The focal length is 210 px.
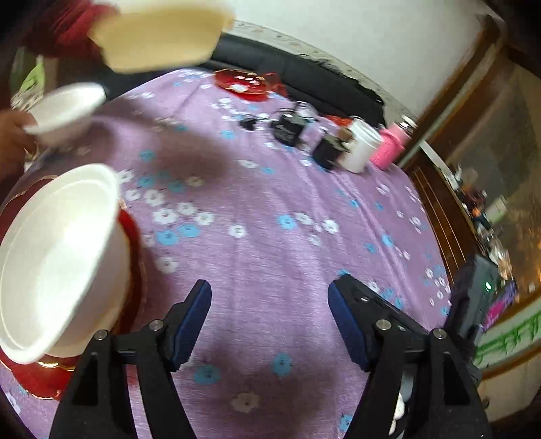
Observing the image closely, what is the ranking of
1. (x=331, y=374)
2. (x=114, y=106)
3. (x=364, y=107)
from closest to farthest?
(x=331, y=374), (x=114, y=106), (x=364, y=107)

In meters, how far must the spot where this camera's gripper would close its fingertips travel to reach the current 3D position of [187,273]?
0.097

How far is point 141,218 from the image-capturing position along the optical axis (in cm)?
19.3

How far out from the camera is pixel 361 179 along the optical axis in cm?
44.6

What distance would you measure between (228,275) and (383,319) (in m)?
0.158

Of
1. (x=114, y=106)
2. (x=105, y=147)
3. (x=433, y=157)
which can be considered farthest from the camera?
(x=433, y=157)

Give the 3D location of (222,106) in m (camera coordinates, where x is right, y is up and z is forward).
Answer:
(-0.105, 0.267, 0.394)

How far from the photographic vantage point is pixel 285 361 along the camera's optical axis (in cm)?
17.1

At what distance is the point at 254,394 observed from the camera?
0.141m

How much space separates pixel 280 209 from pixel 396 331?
0.229 metres

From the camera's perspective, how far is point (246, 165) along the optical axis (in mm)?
301

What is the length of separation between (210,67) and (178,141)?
1.207 m

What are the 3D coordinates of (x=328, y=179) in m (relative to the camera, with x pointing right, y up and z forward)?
(0.110, 0.092, 0.377)

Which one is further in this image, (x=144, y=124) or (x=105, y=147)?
(x=144, y=124)

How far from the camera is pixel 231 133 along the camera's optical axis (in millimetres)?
341

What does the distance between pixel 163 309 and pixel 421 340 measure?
0.186 m

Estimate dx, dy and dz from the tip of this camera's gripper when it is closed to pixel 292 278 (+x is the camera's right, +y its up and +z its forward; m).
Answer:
(0.025, -0.022, 0.099)

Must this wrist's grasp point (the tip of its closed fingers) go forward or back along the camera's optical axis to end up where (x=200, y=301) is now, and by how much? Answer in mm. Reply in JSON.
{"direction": "back", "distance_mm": 35}

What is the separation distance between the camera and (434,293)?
336mm

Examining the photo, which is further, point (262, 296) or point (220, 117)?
point (220, 117)

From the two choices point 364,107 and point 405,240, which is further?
point 364,107

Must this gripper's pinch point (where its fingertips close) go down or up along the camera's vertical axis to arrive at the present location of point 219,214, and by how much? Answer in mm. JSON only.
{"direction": "up", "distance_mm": 51}

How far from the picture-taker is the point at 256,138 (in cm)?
36.2

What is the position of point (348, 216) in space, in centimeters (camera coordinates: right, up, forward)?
(13.3, 1.9, 33.8)

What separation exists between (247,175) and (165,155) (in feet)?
0.403

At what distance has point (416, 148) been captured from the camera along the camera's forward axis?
1.244m

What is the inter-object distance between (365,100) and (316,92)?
37.9 centimetres
